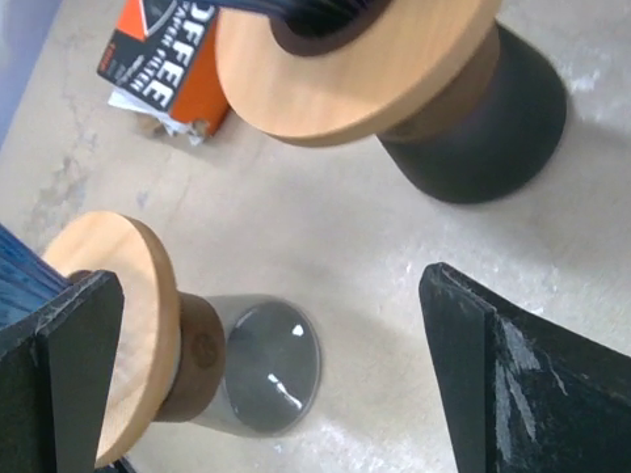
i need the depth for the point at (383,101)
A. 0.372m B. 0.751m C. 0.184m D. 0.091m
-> C. 0.184m
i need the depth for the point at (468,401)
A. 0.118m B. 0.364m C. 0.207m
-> A. 0.118m
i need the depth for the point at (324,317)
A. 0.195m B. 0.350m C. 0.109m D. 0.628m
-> B. 0.350m
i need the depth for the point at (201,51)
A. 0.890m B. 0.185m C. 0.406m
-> C. 0.406m
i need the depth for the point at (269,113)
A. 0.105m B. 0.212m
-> B. 0.212m
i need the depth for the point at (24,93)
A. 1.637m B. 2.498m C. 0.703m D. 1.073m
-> C. 0.703m
